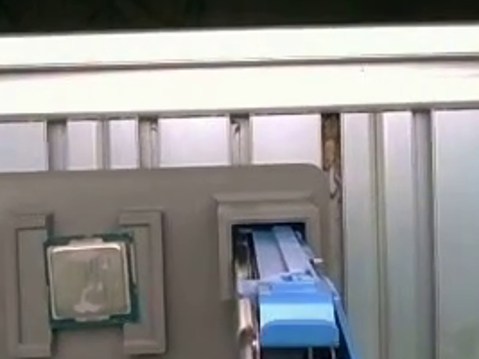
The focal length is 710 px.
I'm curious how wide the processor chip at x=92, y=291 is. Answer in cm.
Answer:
3.4 cm
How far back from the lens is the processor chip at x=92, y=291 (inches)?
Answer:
11.3 in
